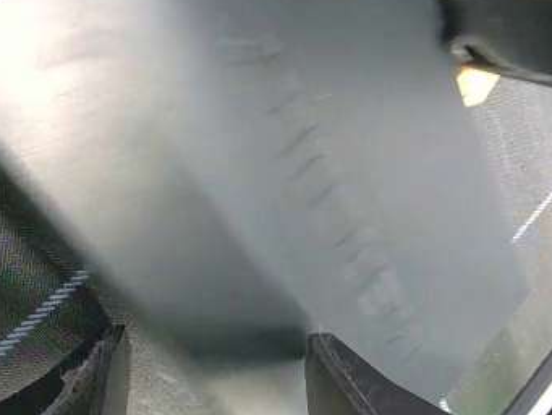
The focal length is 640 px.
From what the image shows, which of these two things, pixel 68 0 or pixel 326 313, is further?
pixel 326 313

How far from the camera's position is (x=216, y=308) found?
0.144m

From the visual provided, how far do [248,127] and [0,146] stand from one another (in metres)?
0.050

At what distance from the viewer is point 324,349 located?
5.05 inches

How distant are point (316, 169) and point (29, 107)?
0.065 meters

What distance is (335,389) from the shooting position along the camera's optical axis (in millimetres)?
108

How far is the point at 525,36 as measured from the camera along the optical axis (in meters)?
0.160

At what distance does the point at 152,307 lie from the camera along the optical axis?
13.6 cm

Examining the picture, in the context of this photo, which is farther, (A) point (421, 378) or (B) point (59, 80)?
(A) point (421, 378)

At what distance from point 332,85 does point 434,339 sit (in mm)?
87

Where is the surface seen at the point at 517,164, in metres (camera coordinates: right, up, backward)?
(0.085, 0.015, -0.233)

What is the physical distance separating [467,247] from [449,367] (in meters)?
0.038

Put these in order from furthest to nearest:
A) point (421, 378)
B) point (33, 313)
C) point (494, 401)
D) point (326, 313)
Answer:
point (494, 401), point (421, 378), point (326, 313), point (33, 313)

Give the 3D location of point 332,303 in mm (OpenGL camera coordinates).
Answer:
(14, -25, -161)

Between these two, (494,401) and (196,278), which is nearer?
(196,278)

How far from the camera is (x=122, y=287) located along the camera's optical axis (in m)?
0.131

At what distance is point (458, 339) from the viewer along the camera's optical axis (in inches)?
7.76

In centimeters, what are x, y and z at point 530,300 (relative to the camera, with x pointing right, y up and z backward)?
(10.2, -3.8, -26.0)

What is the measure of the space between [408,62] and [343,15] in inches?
0.95

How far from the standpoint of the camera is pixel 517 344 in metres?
0.262

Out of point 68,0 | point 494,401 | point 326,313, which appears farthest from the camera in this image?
point 494,401

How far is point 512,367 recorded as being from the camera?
0.866ft

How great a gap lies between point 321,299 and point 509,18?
0.267 ft
